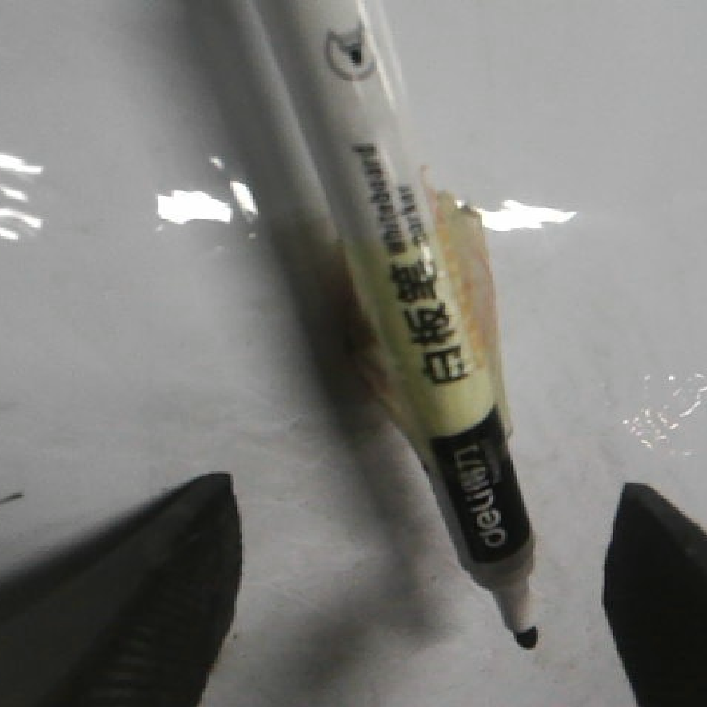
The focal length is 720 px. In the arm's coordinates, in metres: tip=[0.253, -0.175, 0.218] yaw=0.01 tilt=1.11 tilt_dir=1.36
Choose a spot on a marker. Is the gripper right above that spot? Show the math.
Marker: pixel (441, 383)
Going straight down, the gripper lands at: (350, 592)
Offset right in the image ~ -0.008 m (measured parallel to the ground, though from here the point appears right of the landing spot)
Offset up in the image ~ 0.013 m
Image right, in the arm's axes = (cos(yaw), sin(yaw)) = (cos(0.01), sin(0.01)) = (1.000, 0.010)
Image up, in the arm's axes = (-sin(yaw), cos(yaw)) = (-0.010, 1.000)
Move = offset right * image right + offset up * image up = -0.008 * (1.000, 0.010) + 0.013 * (-0.010, 1.000) = (-0.008, 0.013) m
Goal = tip + move = (0.253, -0.175) + (-0.008, 0.013) = (0.245, -0.162) m
Distance to move = sqrt((-0.008)**2 + 0.013**2) = 0.015 m
Lined up (within 0.02 m)? 0.015 < 0.02, so yes
